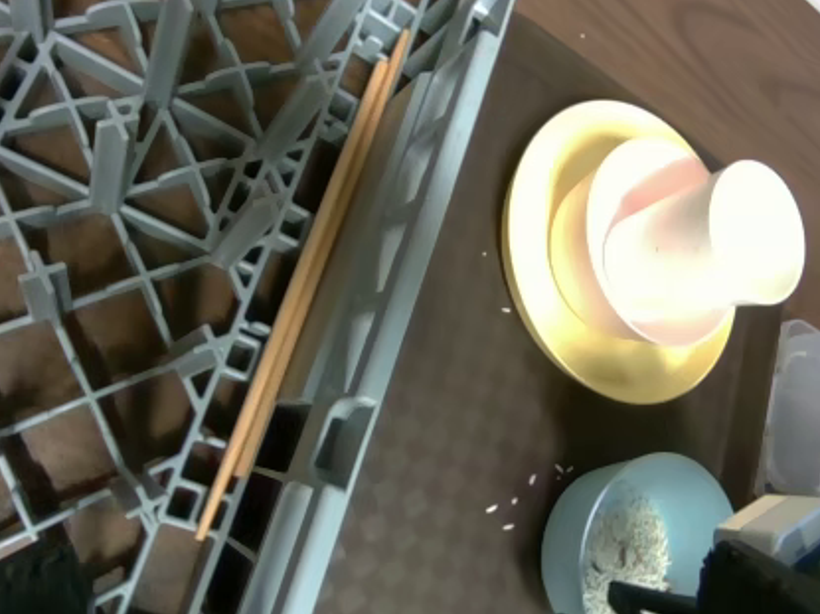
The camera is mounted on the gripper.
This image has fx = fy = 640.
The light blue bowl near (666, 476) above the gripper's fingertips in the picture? yes
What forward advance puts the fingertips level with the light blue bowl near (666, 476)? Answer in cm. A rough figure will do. 22 cm
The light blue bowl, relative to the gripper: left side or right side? right
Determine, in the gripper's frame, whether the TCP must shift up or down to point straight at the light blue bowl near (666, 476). down
